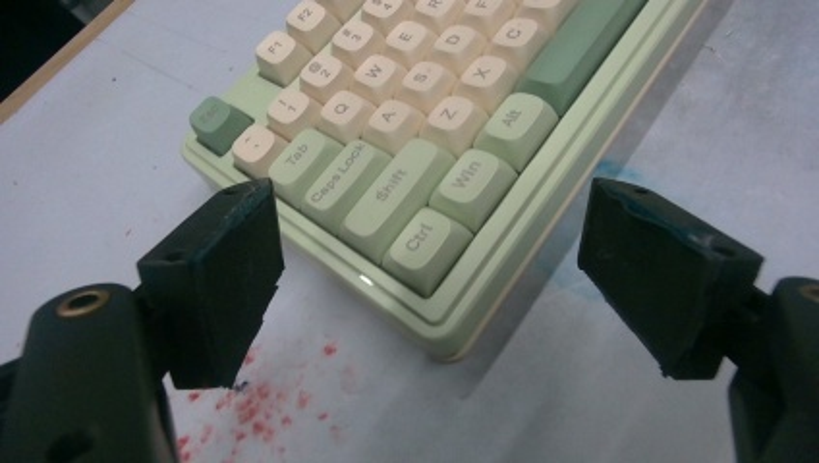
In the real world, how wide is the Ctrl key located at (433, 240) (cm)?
1.7 centimeters wide.
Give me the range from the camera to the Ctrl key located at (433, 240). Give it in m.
0.116 meters from the camera.
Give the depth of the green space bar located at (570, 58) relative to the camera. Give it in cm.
13.0 centimeters, roughly.
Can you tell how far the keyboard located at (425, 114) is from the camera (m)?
Looks like 0.143 meters.
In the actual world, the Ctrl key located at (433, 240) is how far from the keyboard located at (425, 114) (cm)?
Looks like 5.0 centimeters.
